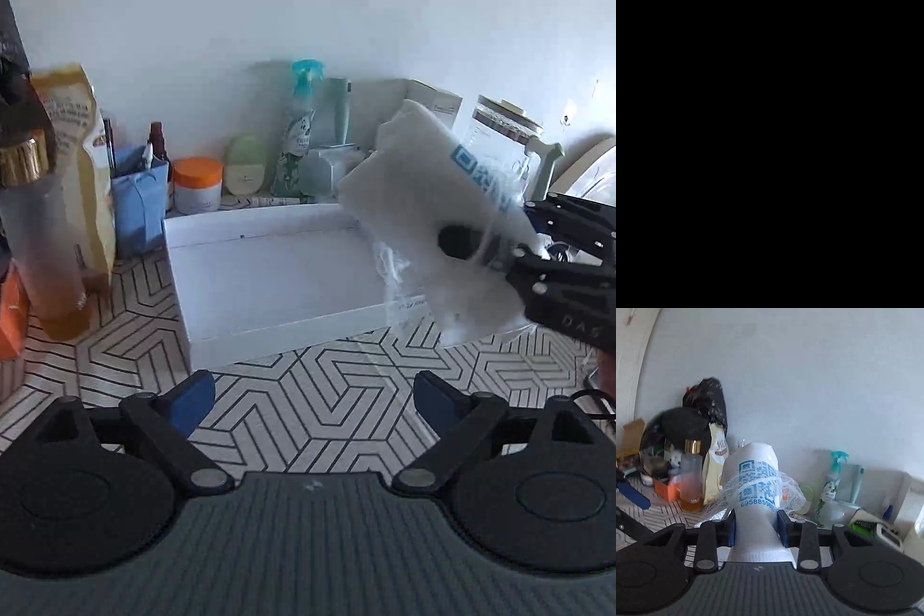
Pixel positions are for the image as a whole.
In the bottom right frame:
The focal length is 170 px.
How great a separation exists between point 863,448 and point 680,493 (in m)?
0.507

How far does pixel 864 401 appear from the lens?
0.418 meters

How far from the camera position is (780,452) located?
0.535 m

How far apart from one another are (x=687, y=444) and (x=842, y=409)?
416 mm

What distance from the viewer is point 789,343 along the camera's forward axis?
18.58 inches

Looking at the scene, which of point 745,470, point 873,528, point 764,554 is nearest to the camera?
point 764,554

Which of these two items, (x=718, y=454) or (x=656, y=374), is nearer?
(x=718, y=454)

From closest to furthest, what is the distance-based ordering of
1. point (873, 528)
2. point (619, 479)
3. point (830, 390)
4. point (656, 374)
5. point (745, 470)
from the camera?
point (745, 470), point (619, 479), point (873, 528), point (830, 390), point (656, 374)

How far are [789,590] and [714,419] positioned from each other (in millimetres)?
549

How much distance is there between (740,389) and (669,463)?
1.074 ft

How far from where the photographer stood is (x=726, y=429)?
578 millimetres

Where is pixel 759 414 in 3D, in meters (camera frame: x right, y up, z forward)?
(-0.032, 0.148, 0.544)

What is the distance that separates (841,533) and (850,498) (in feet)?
1.354

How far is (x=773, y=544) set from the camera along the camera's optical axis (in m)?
0.098

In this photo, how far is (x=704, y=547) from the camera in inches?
2.55

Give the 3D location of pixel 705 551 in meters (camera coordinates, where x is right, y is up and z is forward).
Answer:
(-0.026, -0.036, 0.062)

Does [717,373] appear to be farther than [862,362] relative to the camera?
Yes

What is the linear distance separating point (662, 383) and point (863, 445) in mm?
919

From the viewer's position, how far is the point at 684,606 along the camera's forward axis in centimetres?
3.1

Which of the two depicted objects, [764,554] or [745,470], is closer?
[764,554]

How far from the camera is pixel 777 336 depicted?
1.575 ft

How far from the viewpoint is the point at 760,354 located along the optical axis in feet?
1.677

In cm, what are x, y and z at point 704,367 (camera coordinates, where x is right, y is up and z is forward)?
(-25.7, 38.4, 60.5)
